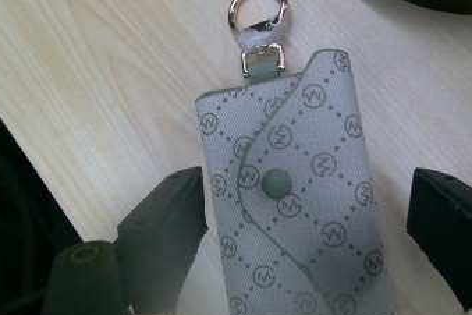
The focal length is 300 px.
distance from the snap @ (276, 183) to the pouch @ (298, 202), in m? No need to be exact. I'd say 0.01 m.
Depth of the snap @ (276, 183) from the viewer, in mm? Somewhere near 106 mm.
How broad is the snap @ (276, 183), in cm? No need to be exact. Somewhere near 1 cm.
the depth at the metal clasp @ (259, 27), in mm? Its depth is about 126 mm.
